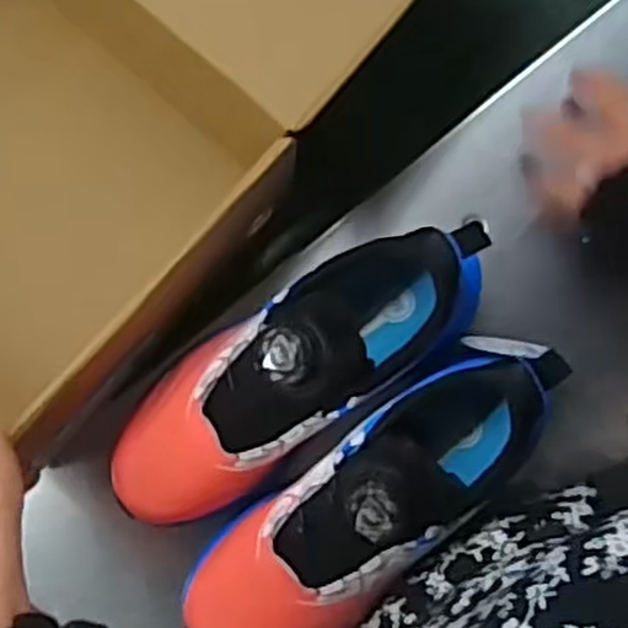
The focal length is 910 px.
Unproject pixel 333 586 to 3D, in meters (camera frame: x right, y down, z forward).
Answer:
(0.010, 0.145, 0.481)

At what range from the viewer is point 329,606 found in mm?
483

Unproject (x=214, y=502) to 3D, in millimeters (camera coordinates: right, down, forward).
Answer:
(-55, 104, 501)

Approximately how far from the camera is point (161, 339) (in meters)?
0.561

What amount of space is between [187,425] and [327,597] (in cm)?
12.0

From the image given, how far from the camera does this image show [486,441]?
1.681ft

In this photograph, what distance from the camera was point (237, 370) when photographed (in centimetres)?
48.6

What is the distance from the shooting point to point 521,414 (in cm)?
45.7

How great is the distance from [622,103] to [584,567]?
301mm

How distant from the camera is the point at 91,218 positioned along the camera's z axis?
0.618 m

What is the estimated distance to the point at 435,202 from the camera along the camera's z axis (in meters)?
0.579

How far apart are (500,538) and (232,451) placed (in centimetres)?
14.8

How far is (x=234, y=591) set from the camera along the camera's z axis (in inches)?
19.51

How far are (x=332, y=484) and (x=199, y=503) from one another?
0.083 m

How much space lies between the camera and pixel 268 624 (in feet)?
1.597

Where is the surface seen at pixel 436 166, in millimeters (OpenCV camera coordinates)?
(77, -92, 577)
